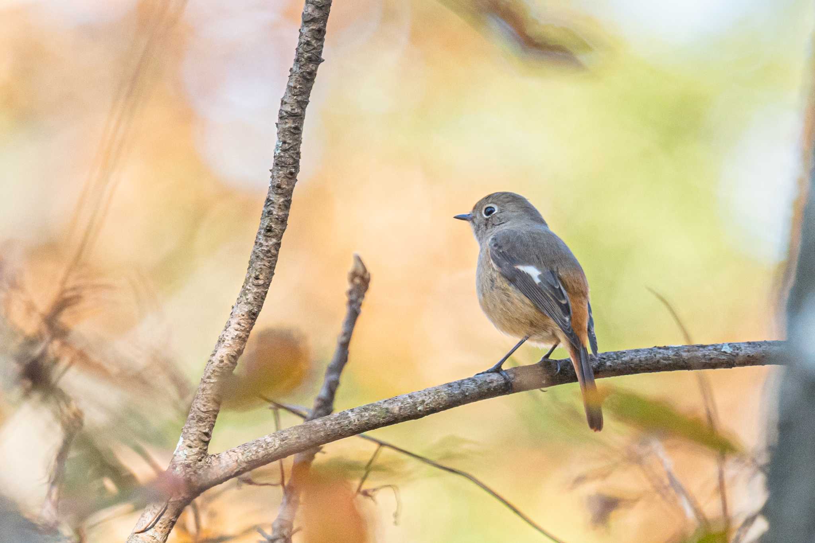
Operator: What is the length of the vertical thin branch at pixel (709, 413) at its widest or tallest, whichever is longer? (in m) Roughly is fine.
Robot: Around 0.13 m long.
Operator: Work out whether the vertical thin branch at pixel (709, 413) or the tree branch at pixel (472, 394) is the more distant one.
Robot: The tree branch, by depth.
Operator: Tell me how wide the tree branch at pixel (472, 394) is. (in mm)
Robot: I'd put it at 13 mm.
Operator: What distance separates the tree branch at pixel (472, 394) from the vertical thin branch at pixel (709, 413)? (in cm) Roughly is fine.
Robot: Approximately 17 cm.
